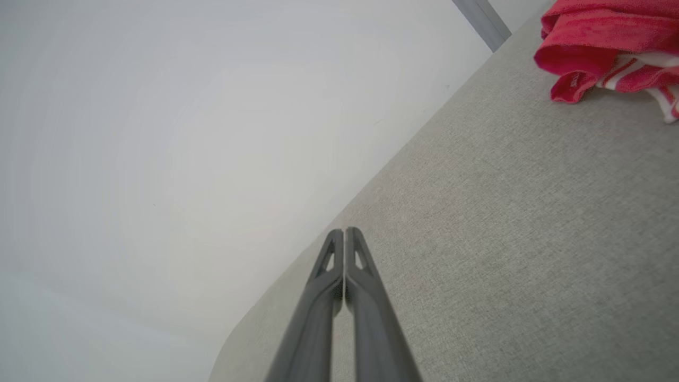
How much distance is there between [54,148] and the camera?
0.505m

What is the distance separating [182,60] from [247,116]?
0.502 feet

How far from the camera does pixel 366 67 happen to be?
51.6 centimetres

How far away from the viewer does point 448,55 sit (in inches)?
20.39

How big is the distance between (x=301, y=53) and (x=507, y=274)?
490 mm

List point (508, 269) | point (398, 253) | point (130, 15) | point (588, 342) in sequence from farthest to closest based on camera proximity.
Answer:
point (130, 15), point (398, 253), point (508, 269), point (588, 342)

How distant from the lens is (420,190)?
11.94 inches

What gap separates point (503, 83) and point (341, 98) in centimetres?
30.5

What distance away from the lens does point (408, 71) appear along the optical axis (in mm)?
525

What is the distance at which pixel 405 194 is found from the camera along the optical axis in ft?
1.066

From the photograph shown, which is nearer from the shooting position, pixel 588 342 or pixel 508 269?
pixel 588 342

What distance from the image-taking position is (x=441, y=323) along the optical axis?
195 mm

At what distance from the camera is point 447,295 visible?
202 millimetres

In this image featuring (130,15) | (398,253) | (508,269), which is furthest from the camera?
(130,15)

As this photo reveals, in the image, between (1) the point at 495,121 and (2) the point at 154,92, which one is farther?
(2) the point at 154,92

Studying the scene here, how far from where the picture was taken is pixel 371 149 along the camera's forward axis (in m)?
0.575

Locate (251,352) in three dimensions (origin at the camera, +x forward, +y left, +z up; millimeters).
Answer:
(450, 149, -277)

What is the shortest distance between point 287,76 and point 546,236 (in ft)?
1.595

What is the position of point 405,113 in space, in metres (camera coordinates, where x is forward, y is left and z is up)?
(0.554, -0.141, 0.165)

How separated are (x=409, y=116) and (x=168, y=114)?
1.608ft

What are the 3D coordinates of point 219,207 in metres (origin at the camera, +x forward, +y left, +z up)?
(0.599, 0.270, -0.036)

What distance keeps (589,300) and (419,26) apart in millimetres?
520

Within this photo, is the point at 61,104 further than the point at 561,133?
Yes
